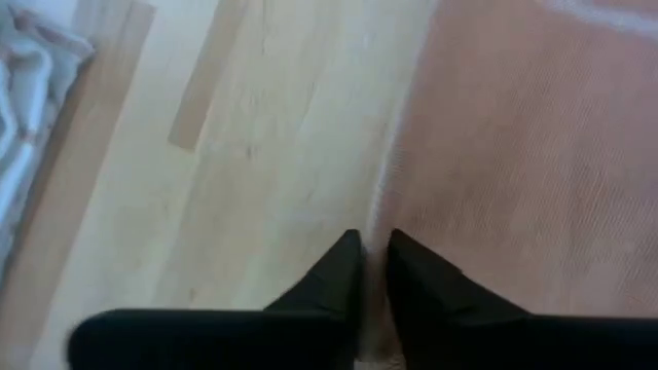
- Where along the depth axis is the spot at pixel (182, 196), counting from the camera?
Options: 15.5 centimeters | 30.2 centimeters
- 15.5 centimeters
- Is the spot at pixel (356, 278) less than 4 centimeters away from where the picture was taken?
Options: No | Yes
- No
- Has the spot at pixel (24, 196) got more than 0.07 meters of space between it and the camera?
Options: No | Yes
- Yes
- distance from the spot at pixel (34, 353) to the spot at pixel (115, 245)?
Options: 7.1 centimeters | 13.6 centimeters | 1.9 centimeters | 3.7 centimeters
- 7.1 centimeters
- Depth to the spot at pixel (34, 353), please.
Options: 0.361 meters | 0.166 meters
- 0.166 meters
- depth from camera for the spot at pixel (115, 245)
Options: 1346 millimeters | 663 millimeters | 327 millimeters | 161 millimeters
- 161 millimeters
